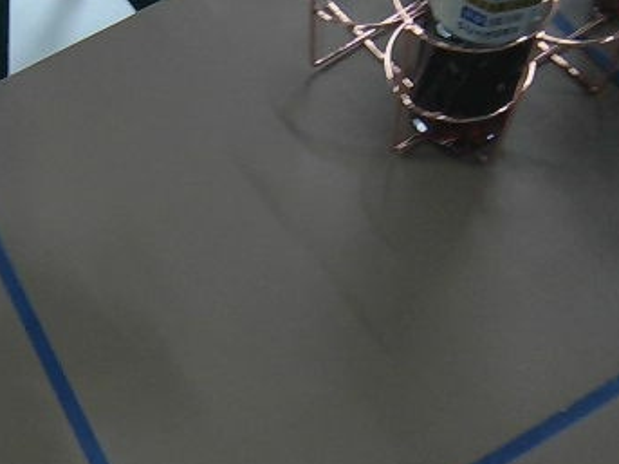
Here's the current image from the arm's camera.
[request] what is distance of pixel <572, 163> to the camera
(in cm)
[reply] 53.7
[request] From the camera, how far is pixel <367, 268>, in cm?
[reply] 50.4
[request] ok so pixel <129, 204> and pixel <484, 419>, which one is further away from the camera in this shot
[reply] pixel <129, 204>
